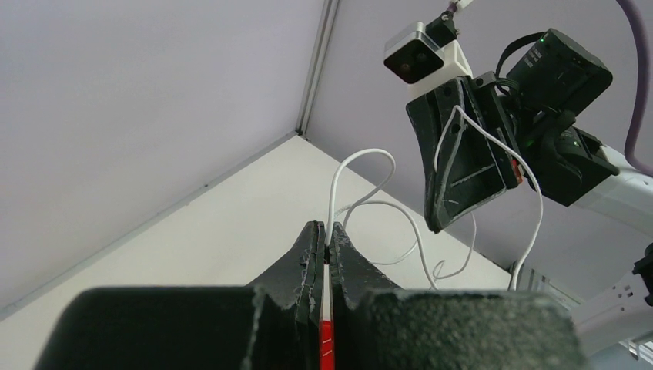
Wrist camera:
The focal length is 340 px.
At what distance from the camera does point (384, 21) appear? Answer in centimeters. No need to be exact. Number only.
71
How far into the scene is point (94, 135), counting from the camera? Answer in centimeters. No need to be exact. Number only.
48
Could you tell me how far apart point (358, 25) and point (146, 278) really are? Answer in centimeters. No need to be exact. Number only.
68
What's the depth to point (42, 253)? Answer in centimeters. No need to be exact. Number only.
52
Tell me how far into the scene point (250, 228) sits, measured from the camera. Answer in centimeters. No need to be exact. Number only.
74
